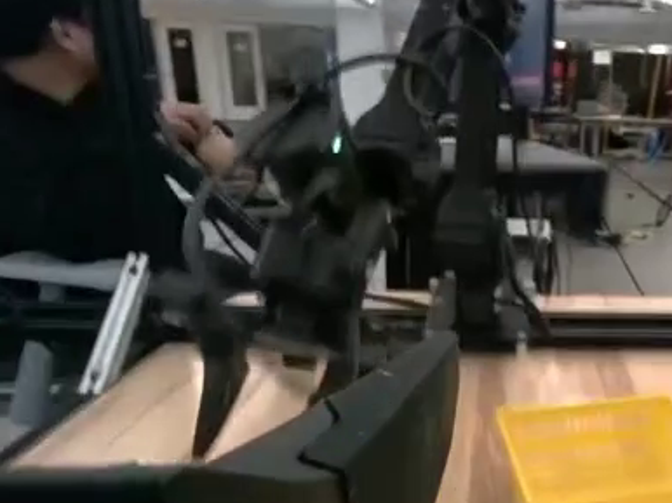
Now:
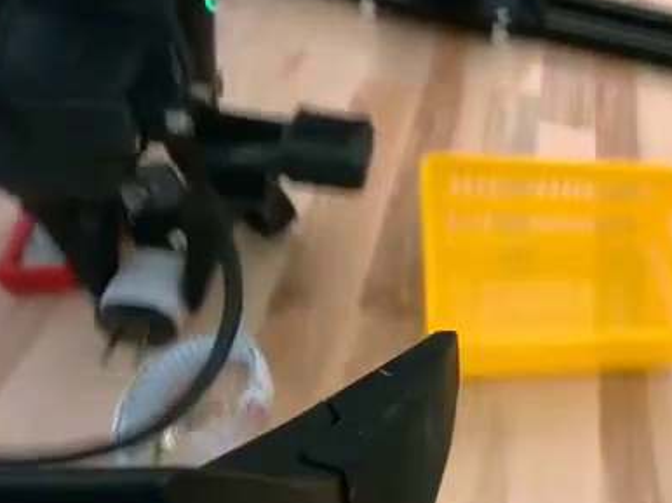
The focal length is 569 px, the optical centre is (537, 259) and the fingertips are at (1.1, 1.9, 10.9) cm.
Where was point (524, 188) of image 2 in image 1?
[565, 425]
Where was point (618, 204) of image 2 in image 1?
[630, 426]
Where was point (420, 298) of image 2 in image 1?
out of view
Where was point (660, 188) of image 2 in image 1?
[656, 409]
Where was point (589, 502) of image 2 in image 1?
out of view
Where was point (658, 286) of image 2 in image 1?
out of view
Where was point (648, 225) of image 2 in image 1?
[656, 439]
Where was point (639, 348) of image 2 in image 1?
out of view
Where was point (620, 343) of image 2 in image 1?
[653, 496]
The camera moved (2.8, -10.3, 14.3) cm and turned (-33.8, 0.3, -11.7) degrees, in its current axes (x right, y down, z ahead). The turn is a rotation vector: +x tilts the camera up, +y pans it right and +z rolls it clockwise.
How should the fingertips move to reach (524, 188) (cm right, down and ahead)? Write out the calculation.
Match in image 1: (565, 425)
Lens distortion: small
Corrected for the turn = (565, 425) rotated by (33.8, -0.3, 11.7) degrees = (563, 84)
Parallax in y = 84 - 188 = -104 px
Pixels from centre = 84 - 259 = -175 px
Depth = (focal length · move down - pixels from centre · move ahead) / parallax = (569 · (-10.3) - (-175) · 14.3) / (-104) = (-5860.7 - (-2502.5)) / (-104) = -3358.2 / (-104) = 32.3 cm
Right of the camera = (x - centre x) · depth / focal length = (524 - 537) · 32.3 / 569 = -0.7 cm
Down from the camera = (y - centre y) · depth / focal length = (188 - 259) · 32.3 / 569 = -4.0 cm
From the fingertips = (right, down, depth) - fingertips = (-0.7, -4.0, 32.3) - (1.1, 1.9, 10.9) = (-1.8, -5.9, 21.4) cm
Between the fingers? no
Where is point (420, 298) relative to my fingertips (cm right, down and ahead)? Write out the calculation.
Match in image 1: out of view, so can't triangulate
Depth ≈ 31.0 cm
Right of the camera = (x - centre x) · depth / focal length = (420 - 537) · 31.0 / 569 = -6.4 cm
Down from the camera = (y - centre y) · depth / focal length = (298 - 259) · 31.0 / 569 = 2.1 cm
From the fingertips = (right, down, depth) - fingertips = (-6.4, 2.1, 31.0) - (1.1, 1.9, 10.9) = (-7.5, 0.2, 20.1) cm
Between the fingers? no
